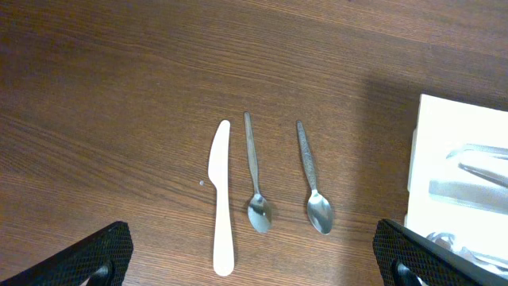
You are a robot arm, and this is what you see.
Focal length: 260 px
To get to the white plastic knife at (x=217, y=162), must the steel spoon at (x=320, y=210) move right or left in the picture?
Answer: left
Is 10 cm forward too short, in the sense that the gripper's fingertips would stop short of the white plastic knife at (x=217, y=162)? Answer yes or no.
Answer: Yes
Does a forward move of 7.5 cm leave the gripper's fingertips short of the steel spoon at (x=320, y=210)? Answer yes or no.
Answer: Yes
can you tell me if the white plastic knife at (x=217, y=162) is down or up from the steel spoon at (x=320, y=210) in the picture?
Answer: up
